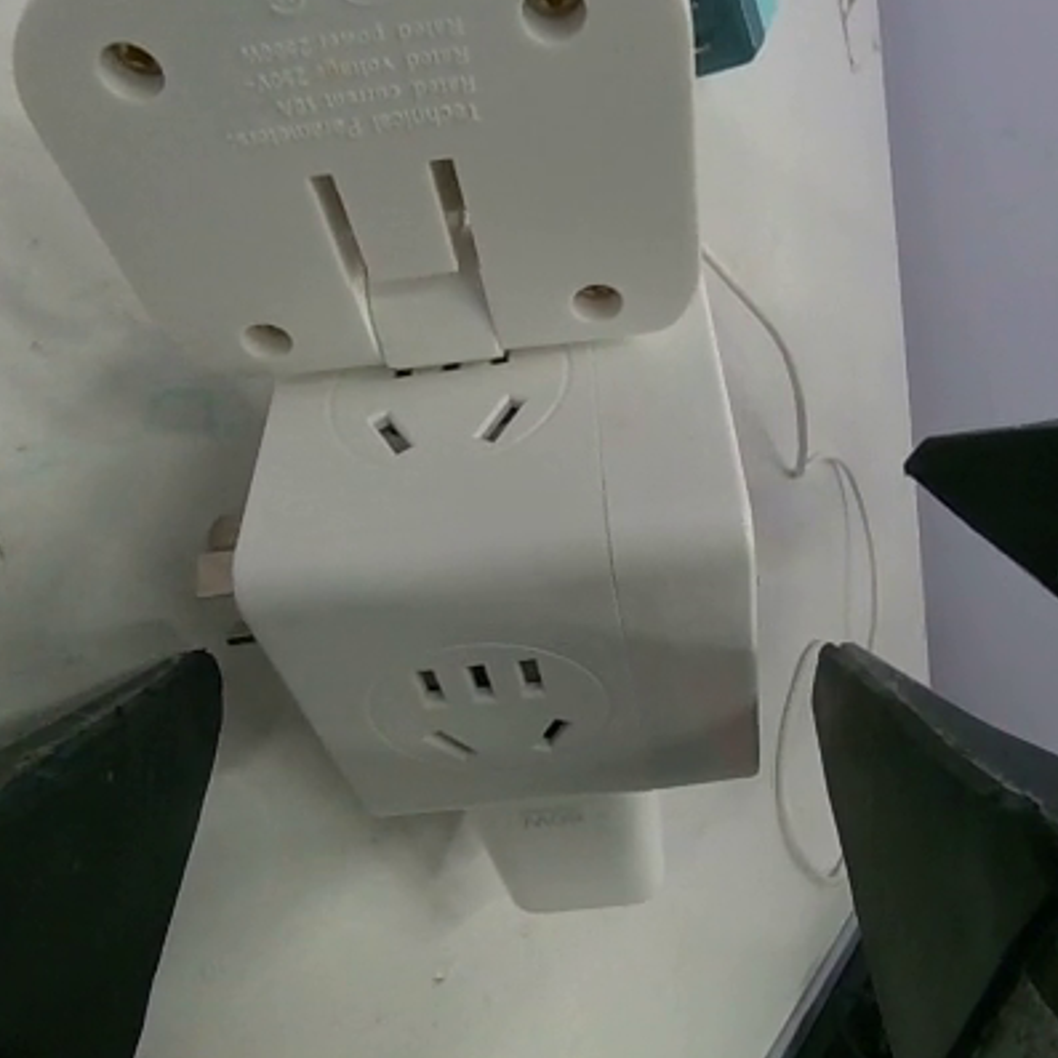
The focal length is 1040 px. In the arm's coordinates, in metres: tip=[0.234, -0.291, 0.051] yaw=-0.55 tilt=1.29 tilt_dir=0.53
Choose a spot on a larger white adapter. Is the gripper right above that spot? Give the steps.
Larger white adapter: at (361, 105)
Where the gripper would land: (519, 670)
Gap right in the image ≈ -0.058 m
Gap up in the image ≈ 0.052 m
Image right, in the arm's axes = (cos(yaw), sin(yaw)) = (cos(-0.55), sin(-0.55)) = (0.853, -0.523)
Image up, in the arm's axes = (-sin(yaw), cos(yaw)) = (0.523, 0.853)
Move = gap right · image right + gap up · image up = -0.058 · (0.853, -0.523) + 0.052 · (0.523, 0.853) = (-0.022, 0.075) m
New position = tip + move = (0.234, -0.291) + (-0.022, 0.075) = (0.212, -0.216) m
Length of the move = √((-0.022)² + 0.075²) = 0.078 m
Lined up (within 0.02 m)? 0.078 ≥ 0.02, so no
